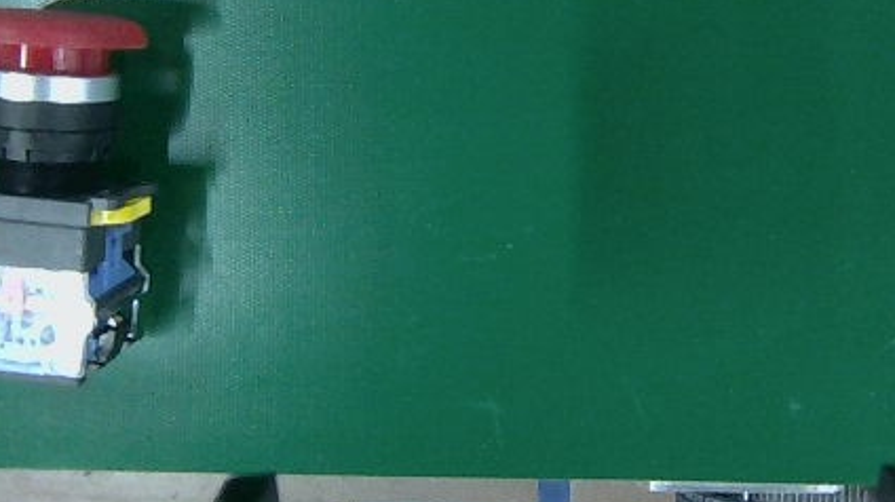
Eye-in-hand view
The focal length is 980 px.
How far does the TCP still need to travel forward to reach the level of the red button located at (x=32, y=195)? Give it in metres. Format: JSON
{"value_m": 0.056}
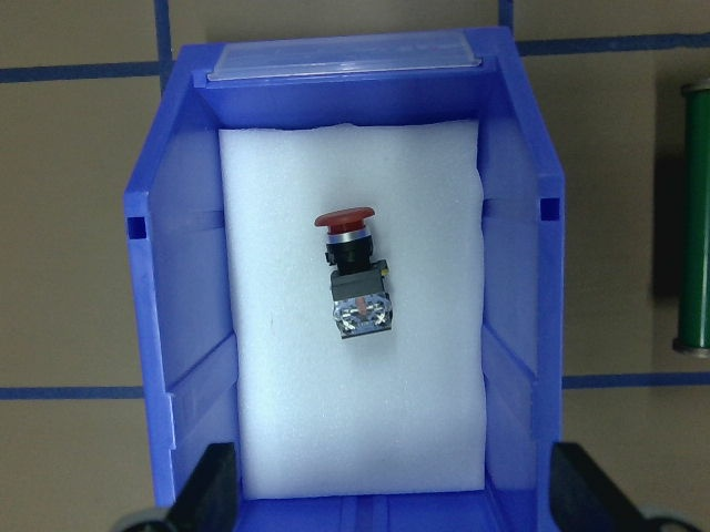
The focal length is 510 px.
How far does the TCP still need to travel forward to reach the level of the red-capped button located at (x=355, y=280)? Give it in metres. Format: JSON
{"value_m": 0.161}
